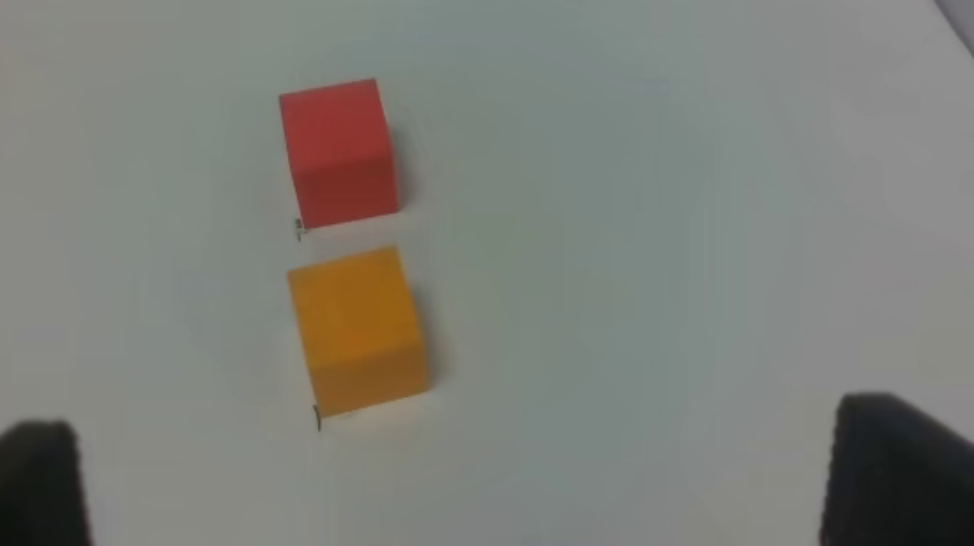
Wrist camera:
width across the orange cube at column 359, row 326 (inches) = 1.6
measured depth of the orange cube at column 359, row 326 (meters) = 0.372
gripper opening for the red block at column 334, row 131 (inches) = 1.6
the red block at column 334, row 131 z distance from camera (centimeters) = 42.3
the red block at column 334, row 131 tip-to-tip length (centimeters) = 5.6
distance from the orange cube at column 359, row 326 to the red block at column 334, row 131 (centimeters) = 8.7
